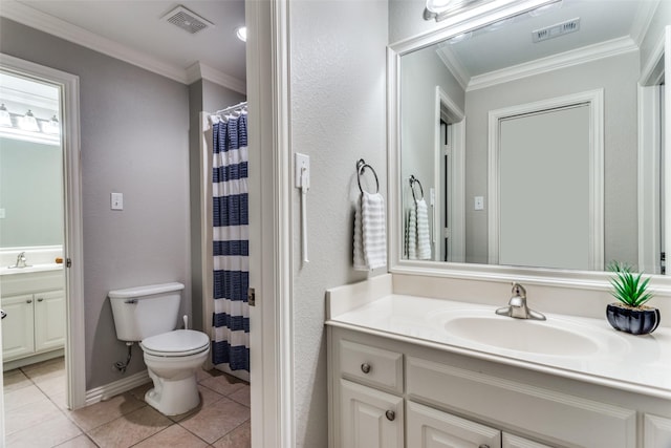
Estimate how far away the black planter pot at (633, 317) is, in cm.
95.8
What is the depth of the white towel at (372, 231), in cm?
131.3
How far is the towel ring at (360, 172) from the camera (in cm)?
138.7
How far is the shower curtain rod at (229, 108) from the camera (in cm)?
221.9
